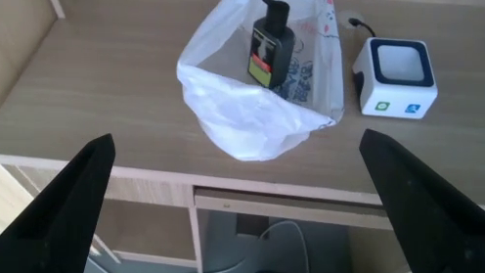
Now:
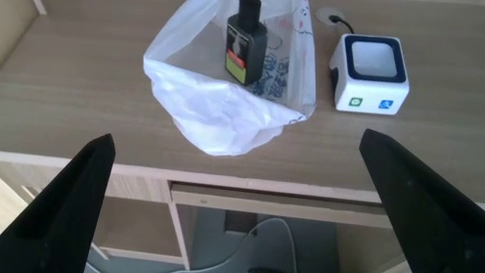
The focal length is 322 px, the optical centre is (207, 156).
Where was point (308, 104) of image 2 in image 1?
[336, 108]
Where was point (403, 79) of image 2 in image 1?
[431, 83]
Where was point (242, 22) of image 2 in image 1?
[270, 27]
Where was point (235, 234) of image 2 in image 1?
[246, 237]
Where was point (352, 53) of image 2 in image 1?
[378, 57]
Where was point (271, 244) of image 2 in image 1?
[283, 247]
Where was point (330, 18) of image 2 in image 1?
[350, 21]
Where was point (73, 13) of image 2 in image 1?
[92, 16]
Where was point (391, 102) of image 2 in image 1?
[418, 106]
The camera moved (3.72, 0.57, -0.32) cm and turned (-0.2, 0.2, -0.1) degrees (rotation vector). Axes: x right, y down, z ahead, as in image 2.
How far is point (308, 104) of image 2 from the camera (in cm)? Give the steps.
Match in image 1: (336, 108)
Lens distortion: small
With the camera's turn undone = (336, 108) rotated by (0.2, -0.2, 0.1) degrees = (335, 107)
Shift in x = 335 − 308 = 27 px
Pixels from centre = 335 − 207 = 128 px
Depth = (focal length × move right − pixels from centre × move ahead) ÷ shift = (322 × 3.72 − 128 × (-0.32)) ÷ 27 = (1197.84 − (-40.96)) ÷ 27 = 1238.8 ÷ 27 = 45.9 cm
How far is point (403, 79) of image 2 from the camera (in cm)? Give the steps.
Match in image 1: (431, 83)
Lens distortion: small
With the camera's turn undone = (431, 83) rotated by (0.2, -0.2, 0.1) degrees = (430, 82)
Shift in x = 430 − 403 = 27 px
Pixels from centre = 430 − 207 = 223 px
Depth = (focal length × move right − pixels from centre × move ahead) ÷ shift = (322 × 3.72 − 223 × (-0.32)) ÷ 27 = (1197.84 − (-71.36)) ÷ 27 = 1269.2 ÷ 27 = 47.0 cm
